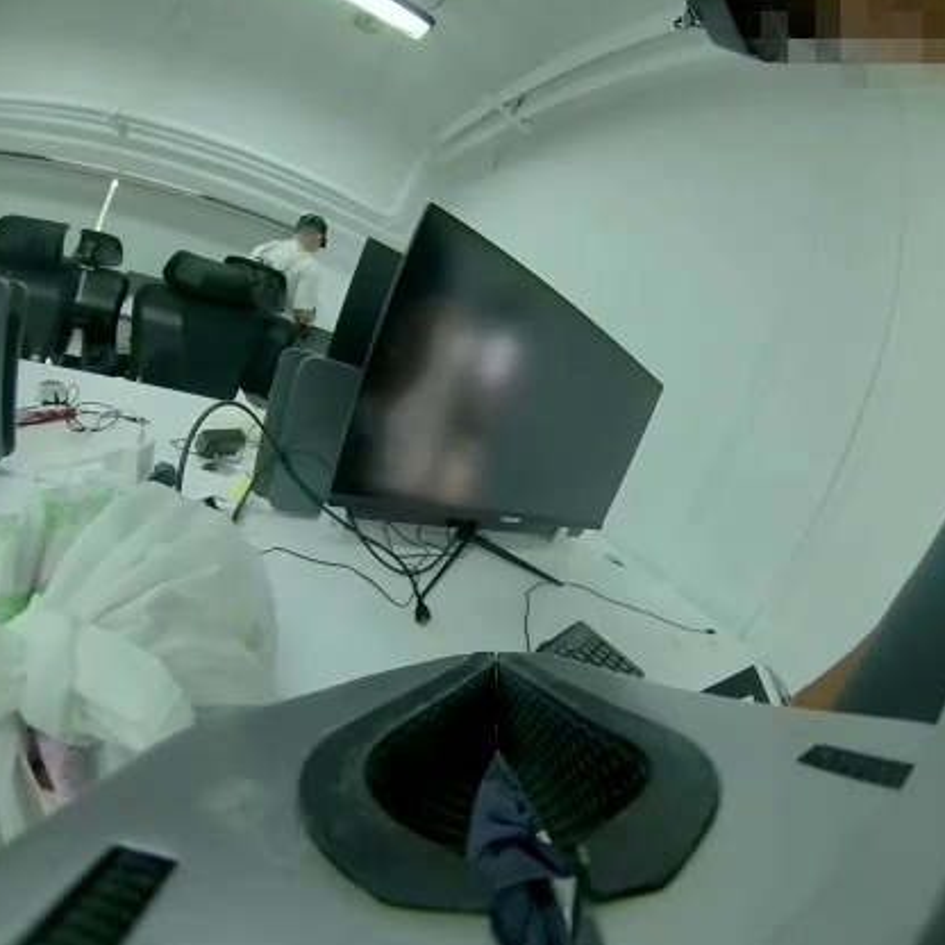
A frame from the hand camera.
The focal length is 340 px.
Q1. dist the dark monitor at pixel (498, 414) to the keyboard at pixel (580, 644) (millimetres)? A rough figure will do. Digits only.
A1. 364

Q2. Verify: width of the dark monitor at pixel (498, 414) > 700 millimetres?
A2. No.

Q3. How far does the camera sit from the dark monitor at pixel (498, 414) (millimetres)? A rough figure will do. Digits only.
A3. 485

